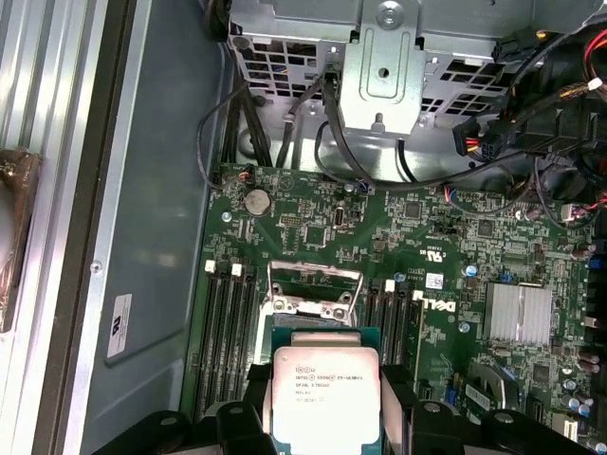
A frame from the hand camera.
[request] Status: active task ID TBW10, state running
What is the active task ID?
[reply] TBW10
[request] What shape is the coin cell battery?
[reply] Round, like a disc
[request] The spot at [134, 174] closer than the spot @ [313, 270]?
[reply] yes
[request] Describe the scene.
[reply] A black gripper holds a processor above a green Dell circuit board inside an open metal computer case. Memory slots flank the CPU socket, whose metal frame is raised. Black cables run across the top, and a silver heatsink sits on the right side of the board.
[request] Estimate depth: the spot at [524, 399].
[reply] 28.3 cm
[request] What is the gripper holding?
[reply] A CPU
